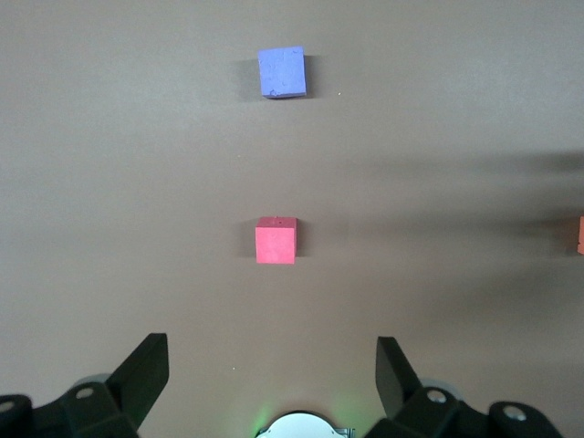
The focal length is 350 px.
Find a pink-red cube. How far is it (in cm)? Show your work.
Pixel: (275, 232)
Edges: (276, 217), (276, 263)
Apparent size = 263 - 217 = 46 px
Physical size ≈ 7.4 cm
Distance = focal length * physical size / apparent size = 350 * 7.4 / 46 = 56.3 cm
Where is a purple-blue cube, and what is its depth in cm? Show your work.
Pixel: (283, 79)
Edges: (260, 74), (304, 71)
Apparent size = sqrt((304 - 260)^2 + (74 - 71)^2) = 44 px
Physical size ≈ 5.9 cm
Distance = focal length * physical size / apparent size = 350 * 5.9 / 44 = 46.9 cm
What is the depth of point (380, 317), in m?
0.636
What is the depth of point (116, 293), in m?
0.646
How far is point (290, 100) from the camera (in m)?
0.542
